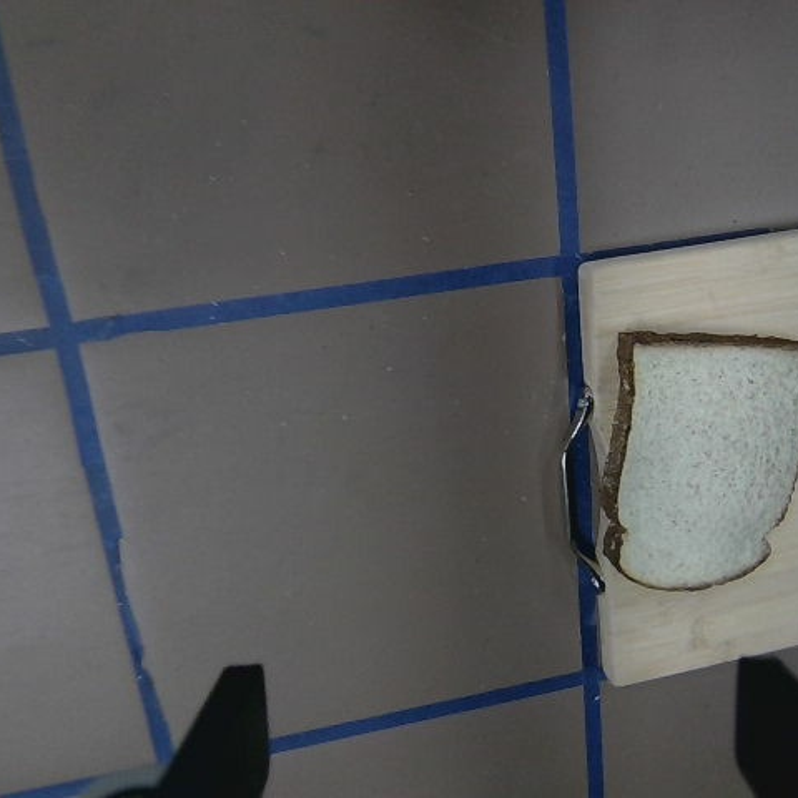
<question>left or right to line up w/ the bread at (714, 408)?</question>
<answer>right</answer>
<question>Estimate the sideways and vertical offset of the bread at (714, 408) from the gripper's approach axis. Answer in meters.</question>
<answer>0.124 right, 0.028 up</answer>
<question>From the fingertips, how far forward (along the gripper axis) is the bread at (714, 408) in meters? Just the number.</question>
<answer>0.229</answer>
